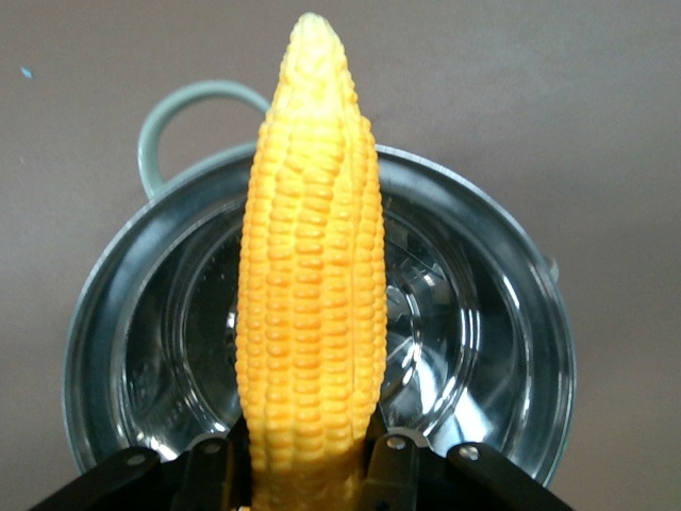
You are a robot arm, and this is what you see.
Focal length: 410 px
Q1. Is distance camera to the surface at [525, 462] smaller than 5 in? Answer yes or no.
A1. no

Q2. Camera-to-surface at [23, 177] range?
A2. By my estimate, the surface at [23, 177] is 11.5 in from the camera.

Q3. Please compare the surface at [88, 249] and the surface at [651, 465] and say which is nearer to the camera.
A3. Between the surface at [88, 249] and the surface at [651, 465], the one closer to the camera is the surface at [88, 249].

Q4. what is distance between the surface at [23, 177] and the surface at [88, 249]
A4. Going straight from the surface at [23, 177] to the surface at [88, 249] covers 2.6 in.

